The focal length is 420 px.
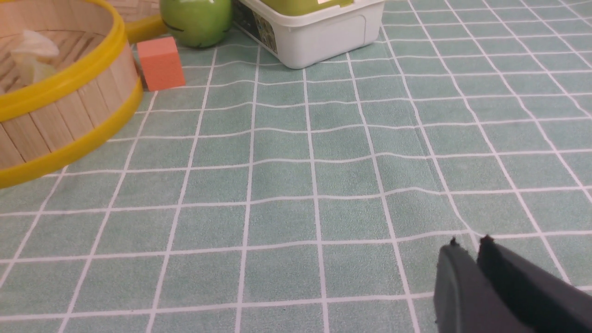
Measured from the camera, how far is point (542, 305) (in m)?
0.082

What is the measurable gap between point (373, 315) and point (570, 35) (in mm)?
437

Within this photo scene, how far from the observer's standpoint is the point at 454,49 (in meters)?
0.467

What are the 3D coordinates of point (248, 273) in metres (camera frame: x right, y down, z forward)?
(-0.035, 0.061, 0.258)

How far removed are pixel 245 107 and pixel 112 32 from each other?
127 millimetres

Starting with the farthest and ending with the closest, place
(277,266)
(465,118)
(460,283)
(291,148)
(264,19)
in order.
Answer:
(264,19) > (465,118) > (291,148) > (277,266) > (460,283)

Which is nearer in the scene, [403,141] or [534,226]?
[534,226]

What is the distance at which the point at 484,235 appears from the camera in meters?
0.278

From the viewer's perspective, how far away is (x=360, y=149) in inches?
13.54

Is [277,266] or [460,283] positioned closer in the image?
[460,283]

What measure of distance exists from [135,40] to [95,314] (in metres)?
0.347

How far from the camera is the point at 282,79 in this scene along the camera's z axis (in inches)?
16.74

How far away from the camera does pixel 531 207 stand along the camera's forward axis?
29.5cm

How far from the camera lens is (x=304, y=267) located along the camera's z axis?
0.857 feet

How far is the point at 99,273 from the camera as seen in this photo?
0.261m

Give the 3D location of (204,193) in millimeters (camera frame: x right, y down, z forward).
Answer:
(-74, 14, 309)

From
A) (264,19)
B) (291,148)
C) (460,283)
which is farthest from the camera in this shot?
(264,19)

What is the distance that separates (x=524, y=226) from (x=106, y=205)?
0.290m

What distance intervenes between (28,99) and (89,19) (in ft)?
0.580

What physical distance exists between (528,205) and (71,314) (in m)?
0.302

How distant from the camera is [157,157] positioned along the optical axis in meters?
0.339

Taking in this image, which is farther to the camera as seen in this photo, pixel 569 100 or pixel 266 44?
pixel 266 44

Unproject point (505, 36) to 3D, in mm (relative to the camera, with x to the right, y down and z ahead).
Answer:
(232, -160, 488)
